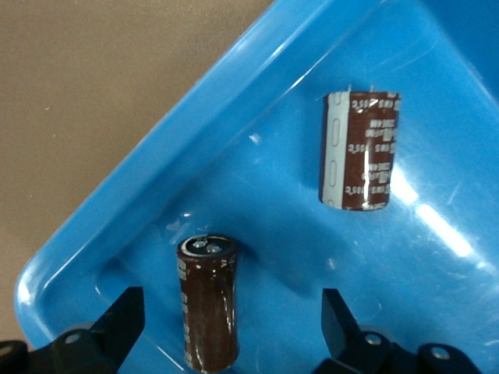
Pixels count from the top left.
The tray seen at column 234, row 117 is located 10.0 centimeters from the end effector's fingertips.
